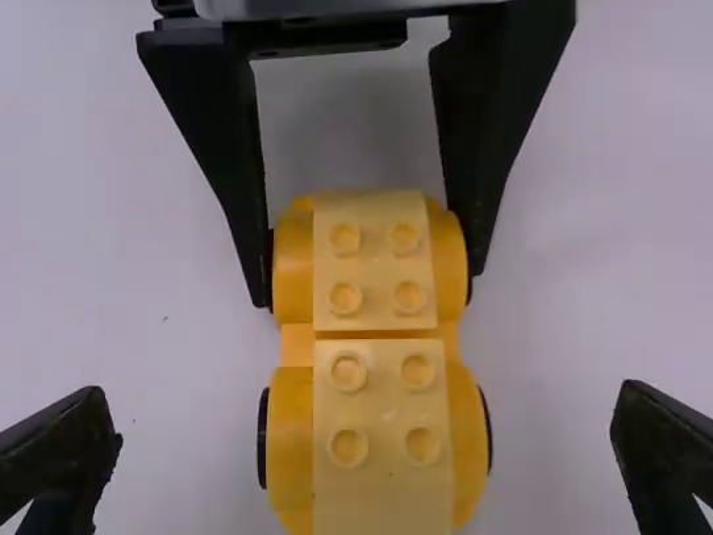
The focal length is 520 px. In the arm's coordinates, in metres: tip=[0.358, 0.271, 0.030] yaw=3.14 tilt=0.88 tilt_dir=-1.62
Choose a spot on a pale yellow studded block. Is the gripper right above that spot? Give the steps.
Pale yellow studded block: at (374, 272)
Going straight down, the gripper lands at: (357, 423)
Offset right in the picture ~ 0.005 m
Offset up in the picture ~ 0.036 m
Picture right, in the arm's axes = (cos(yaw), sin(yaw)) = (cos(3.14), sin(3.14)) = (-1.000, 0.002)
Picture up, in the arm's axes = (-sin(yaw), cos(yaw)) = (-0.002, -1.000)
Move = offset right * picture right + offset up * picture up = 0.005 * (-1.000, 0.002) + 0.036 * (-0.002, -1.000) = (-0.005, -0.036) m
New position = tip + move = (0.358, 0.271) + (-0.005, -0.036) = (0.353, 0.235) m
Distance to move = sqrt((-0.005)**2 + (-0.036)**2) = 0.036 m
Lined up (within 0.02 m)? 0.036 >= 0.02, so no
